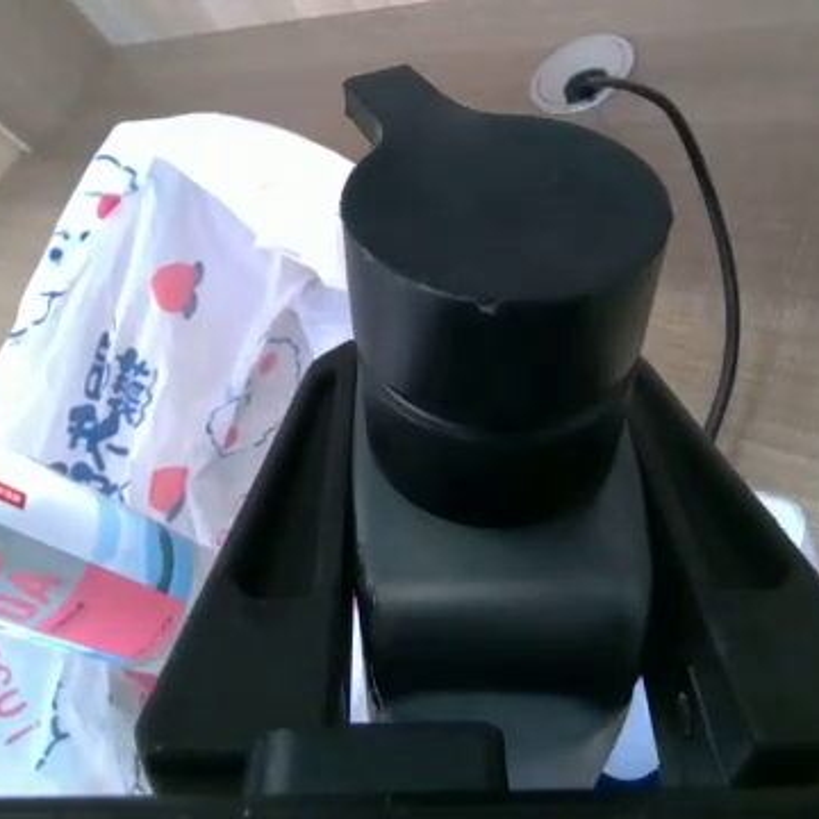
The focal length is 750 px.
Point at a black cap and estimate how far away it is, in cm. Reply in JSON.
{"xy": [506, 212], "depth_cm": 7.1}
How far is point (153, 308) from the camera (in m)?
0.372
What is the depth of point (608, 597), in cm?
8.0
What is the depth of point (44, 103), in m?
0.708
